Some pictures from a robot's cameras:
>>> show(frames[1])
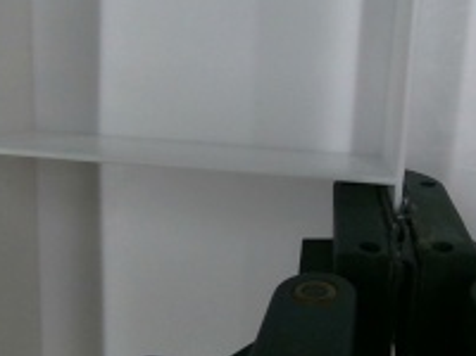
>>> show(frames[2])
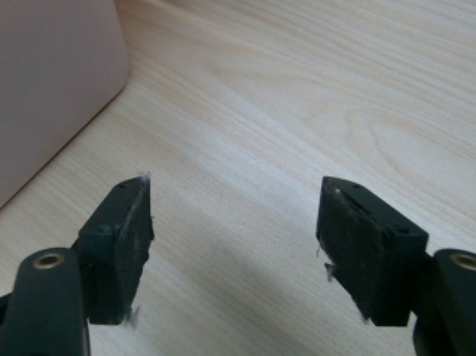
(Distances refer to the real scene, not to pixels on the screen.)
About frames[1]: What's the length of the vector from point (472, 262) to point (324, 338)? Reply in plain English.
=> roughly 2.7 centimeters
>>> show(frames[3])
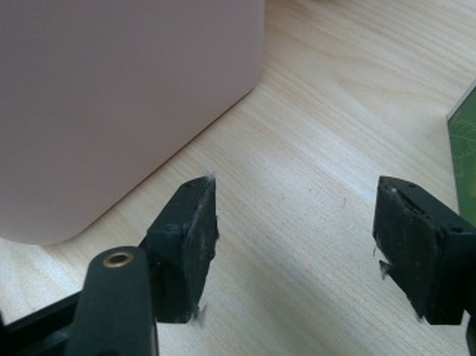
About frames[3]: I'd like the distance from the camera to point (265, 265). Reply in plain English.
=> It's roughly 13.8 centimeters from the lens.
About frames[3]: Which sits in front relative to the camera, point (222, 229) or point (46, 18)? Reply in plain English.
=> point (46, 18)
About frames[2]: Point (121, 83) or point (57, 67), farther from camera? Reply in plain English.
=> That's point (121, 83).
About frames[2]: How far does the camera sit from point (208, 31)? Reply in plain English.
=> Around 19.3 centimeters.
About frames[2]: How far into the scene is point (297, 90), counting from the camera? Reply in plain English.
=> Point (297, 90) sits about 17.7 centimeters away.
